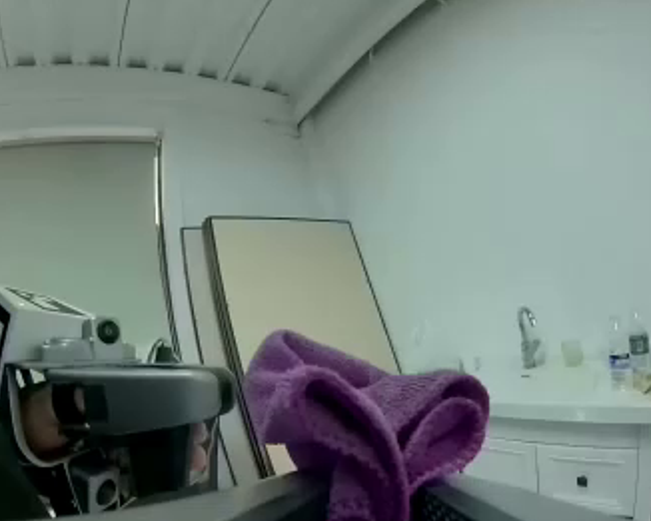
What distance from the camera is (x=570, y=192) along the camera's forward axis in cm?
99.3

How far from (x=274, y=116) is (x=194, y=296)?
157.0 cm

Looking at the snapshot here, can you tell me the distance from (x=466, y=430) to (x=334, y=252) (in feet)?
6.154

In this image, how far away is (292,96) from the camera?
249.6 centimetres

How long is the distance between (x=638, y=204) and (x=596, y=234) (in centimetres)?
20.2

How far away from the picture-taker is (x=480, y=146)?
4.415 feet

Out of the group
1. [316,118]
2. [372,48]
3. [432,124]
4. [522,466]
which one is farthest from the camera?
[316,118]

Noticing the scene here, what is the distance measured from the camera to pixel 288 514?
66 millimetres

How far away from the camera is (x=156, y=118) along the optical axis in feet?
6.524

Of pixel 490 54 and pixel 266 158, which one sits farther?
pixel 266 158

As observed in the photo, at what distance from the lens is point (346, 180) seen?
86.24 inches

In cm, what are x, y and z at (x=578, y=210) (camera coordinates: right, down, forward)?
(98.7, -24.9, 96.2)

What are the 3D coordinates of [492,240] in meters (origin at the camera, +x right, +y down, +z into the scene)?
(0.769, -0.118, 1.286)

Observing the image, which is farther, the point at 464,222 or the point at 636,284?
the point at 464,222

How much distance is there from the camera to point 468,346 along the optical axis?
4.478 feet

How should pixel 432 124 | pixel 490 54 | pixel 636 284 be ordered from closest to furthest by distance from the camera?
pixel 636 284, pixel 490 54, pixel 432 124

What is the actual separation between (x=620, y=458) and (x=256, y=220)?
6.331 feet

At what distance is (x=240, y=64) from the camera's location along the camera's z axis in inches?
81.93

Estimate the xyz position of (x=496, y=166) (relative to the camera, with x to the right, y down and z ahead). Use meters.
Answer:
(0.773, -0.472, 1.275)

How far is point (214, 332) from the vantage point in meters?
1.652

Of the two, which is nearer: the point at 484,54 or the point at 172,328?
the point at 484,54

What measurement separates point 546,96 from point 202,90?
7.051ft

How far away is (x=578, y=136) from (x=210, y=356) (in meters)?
2.053
